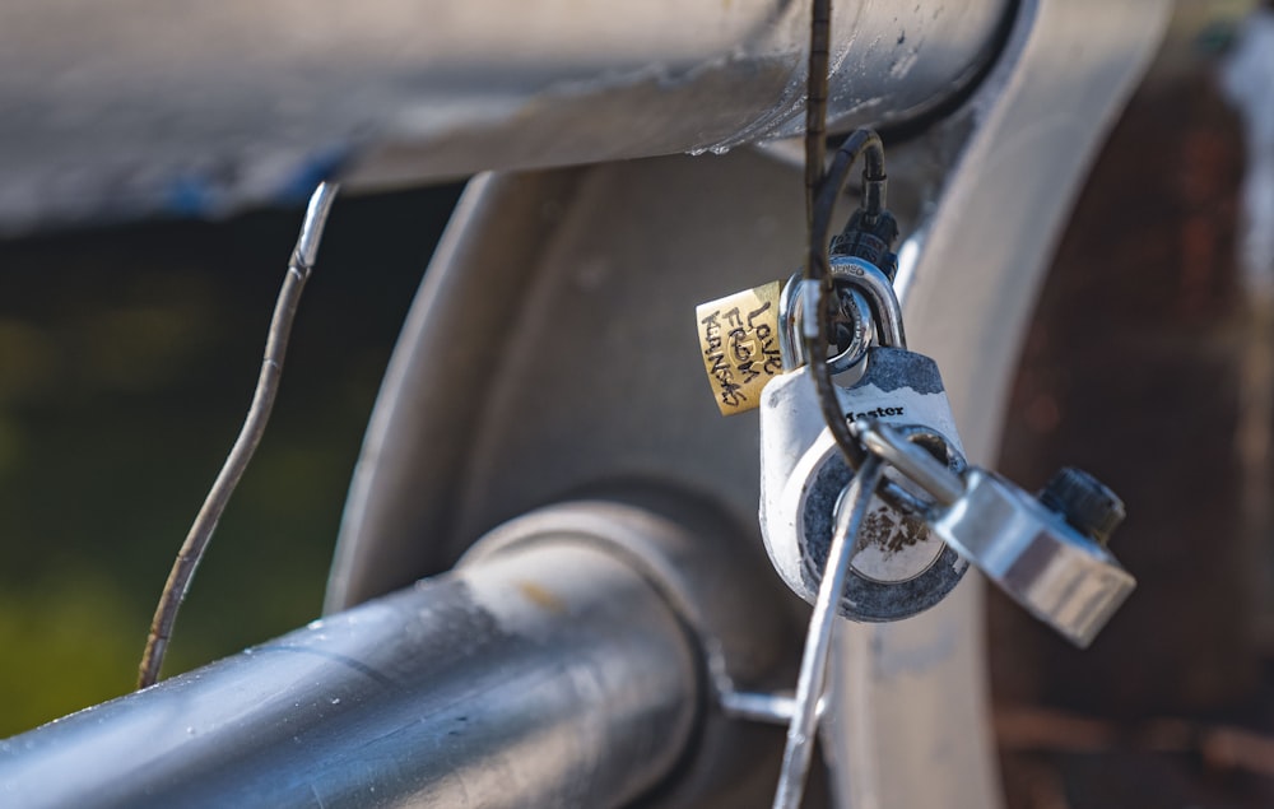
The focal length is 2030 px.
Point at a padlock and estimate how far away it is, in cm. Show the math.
Location: (824, 474)
Opposite edges: (850, 260), (863, 619)
Size in the image = sqrt((863 - 850)^2 + (619 - 260)^2) = 359 px
Actual size: about 7.9 cm
Depth = focal length * actual size / size in the image = 2030 * 7.9 / 359 = 44.7 cm
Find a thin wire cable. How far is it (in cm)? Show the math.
Location: (241, 442)
Opposite edges: (142, 687), (336, 186)
Size in the image = sqrt((336 - 142)^2 + (687 - 186)^2) = 537 px
Actual size: about 15.1 cm
Depth = focal length * actual size / size in the image = 2030 * 15.1 / 537 = 57.1 cm
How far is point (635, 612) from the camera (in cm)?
63.4
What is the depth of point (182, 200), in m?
0.349
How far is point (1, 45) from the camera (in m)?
0.311
